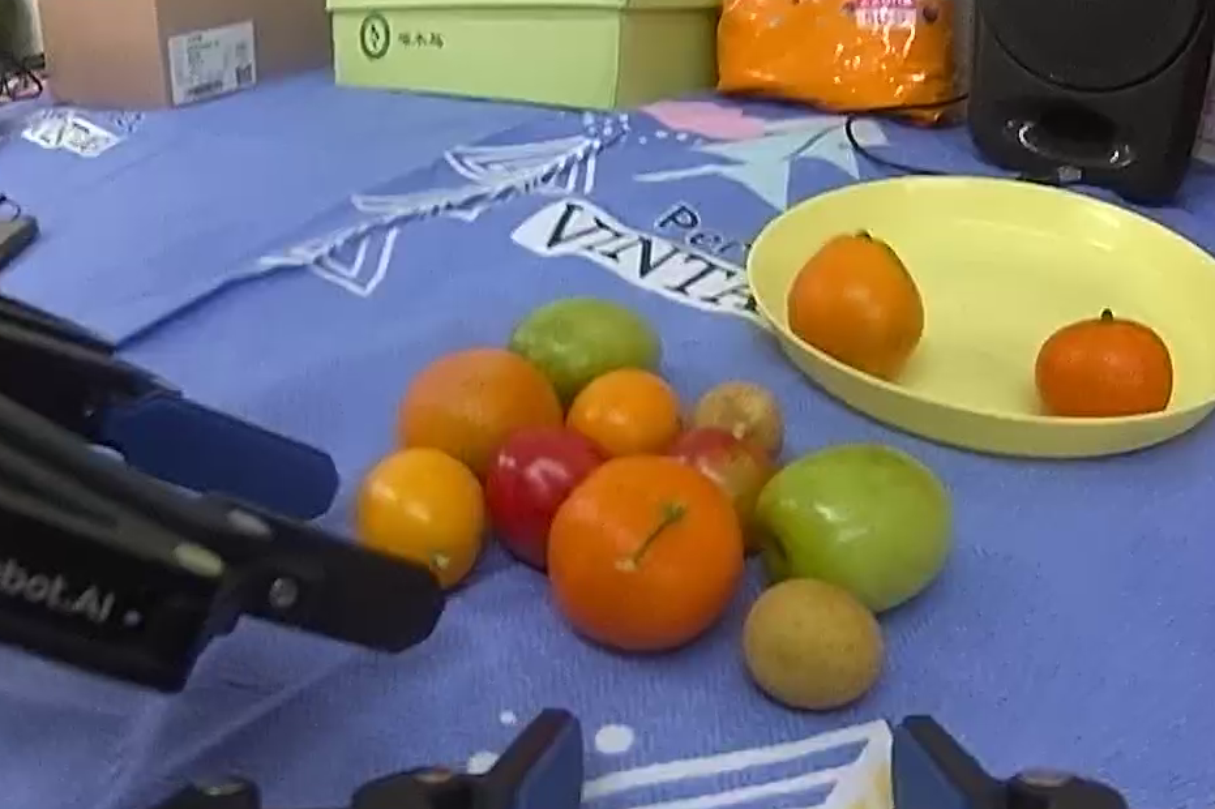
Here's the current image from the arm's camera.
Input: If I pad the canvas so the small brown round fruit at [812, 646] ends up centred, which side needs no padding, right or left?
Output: left
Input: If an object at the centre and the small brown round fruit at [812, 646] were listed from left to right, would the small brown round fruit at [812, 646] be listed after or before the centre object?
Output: after
